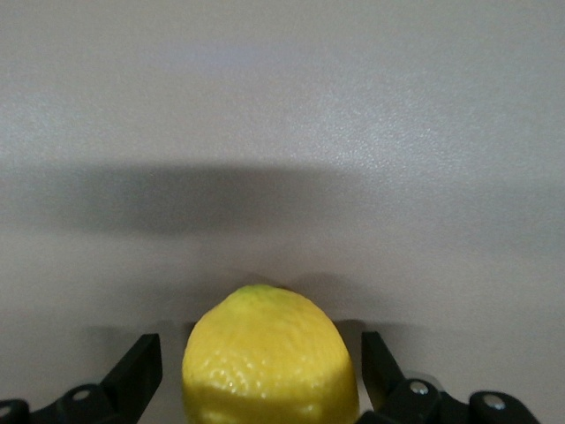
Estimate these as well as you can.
Input: how far is the lemon at (269,362) off the gripper centerline, left or right? Give it in millimeters.
Output: right 6
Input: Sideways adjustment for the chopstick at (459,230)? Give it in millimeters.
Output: Not in view
